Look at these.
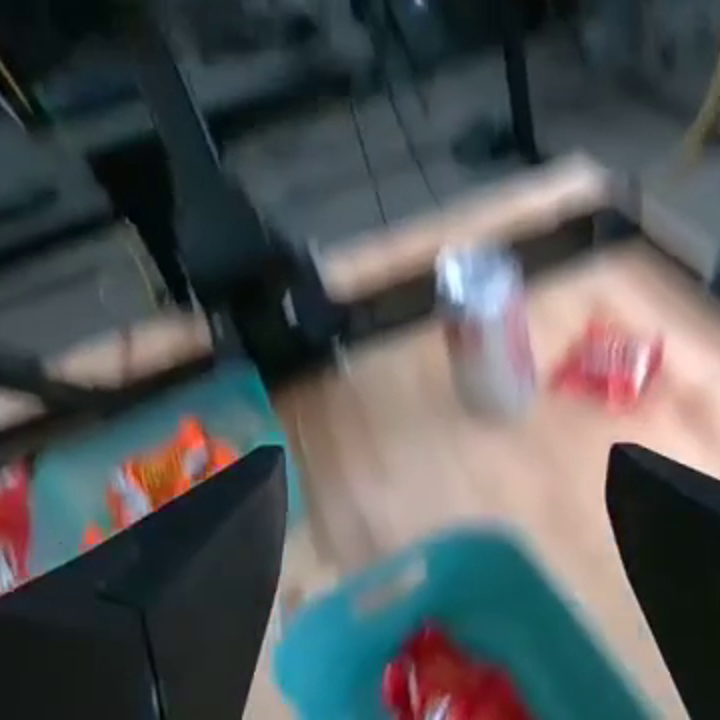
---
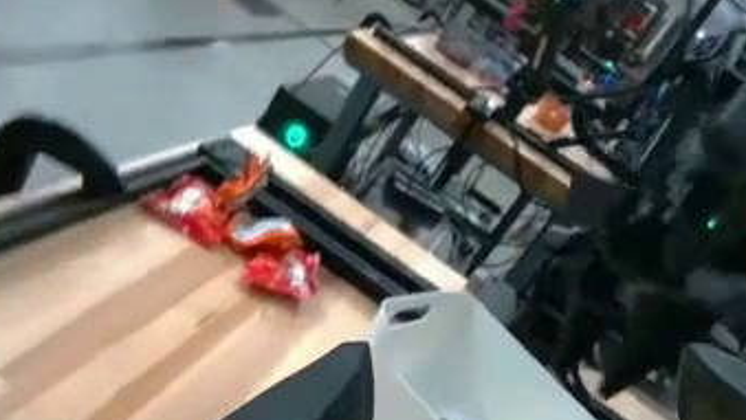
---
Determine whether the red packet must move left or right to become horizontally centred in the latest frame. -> right
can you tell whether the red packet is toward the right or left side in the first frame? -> right
